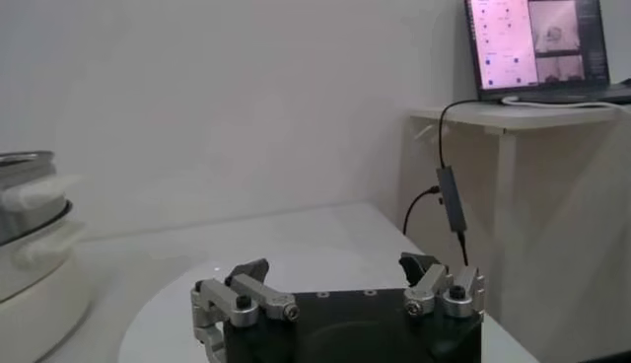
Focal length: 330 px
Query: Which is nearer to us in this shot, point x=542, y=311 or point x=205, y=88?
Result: Point x=205, y=88.
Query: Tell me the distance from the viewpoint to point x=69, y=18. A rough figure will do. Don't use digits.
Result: Five hundred eighty-two millimetres.
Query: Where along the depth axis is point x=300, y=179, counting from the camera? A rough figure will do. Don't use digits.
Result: Seven hundred seventy-five millimetres.
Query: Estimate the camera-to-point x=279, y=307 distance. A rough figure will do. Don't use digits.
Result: One hundred forty-four millimetres.
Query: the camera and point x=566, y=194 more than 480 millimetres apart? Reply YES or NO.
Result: YES.
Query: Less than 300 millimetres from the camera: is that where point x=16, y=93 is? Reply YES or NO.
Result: NO.
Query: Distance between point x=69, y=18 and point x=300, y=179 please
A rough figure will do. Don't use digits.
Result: Five hundred thirty millimetres.
